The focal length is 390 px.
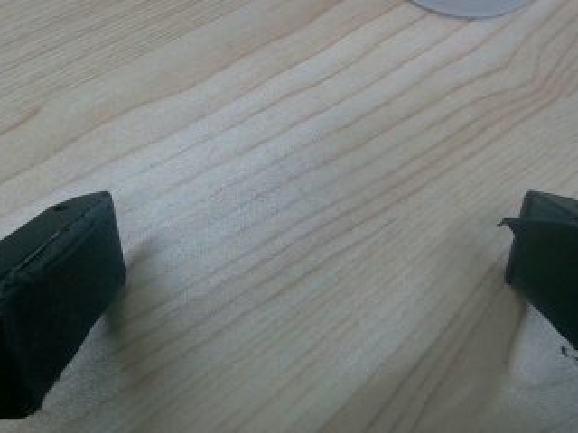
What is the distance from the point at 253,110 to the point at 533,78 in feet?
0.285

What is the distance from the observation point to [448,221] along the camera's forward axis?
0.103m

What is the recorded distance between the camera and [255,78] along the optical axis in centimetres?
11.9

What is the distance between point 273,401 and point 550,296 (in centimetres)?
6.1

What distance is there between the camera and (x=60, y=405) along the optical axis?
0.283 feet

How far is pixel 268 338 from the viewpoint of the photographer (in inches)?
3.62

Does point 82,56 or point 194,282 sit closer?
point 194,282

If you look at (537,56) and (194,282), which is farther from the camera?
(537,56)

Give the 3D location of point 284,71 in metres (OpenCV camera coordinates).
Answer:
(-0.001, -0.045, 0.121)

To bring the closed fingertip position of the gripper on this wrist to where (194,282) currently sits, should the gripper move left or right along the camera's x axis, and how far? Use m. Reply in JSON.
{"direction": "left", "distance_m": 0.033}

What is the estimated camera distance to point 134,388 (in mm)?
88

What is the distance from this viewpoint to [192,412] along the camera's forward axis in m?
0.086

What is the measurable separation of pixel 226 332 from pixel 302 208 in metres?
0.037

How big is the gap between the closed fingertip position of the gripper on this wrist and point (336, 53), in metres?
0.055

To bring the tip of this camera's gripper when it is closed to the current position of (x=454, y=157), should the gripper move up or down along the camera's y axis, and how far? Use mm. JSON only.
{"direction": "up", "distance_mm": 19}

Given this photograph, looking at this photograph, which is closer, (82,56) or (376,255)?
(376,255)

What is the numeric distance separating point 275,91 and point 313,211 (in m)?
0.040

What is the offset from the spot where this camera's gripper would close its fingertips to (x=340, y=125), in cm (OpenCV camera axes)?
(0.5, -2.8, 0.2)

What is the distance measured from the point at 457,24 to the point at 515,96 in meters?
0.032

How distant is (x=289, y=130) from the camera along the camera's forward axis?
4.44 inches

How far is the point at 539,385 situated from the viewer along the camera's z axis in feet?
0.290

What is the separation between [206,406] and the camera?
0.284ft

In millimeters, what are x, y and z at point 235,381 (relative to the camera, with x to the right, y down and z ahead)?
(-12, 37, 89)

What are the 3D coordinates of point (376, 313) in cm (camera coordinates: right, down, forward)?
(2.1, 2.3, 9.4)
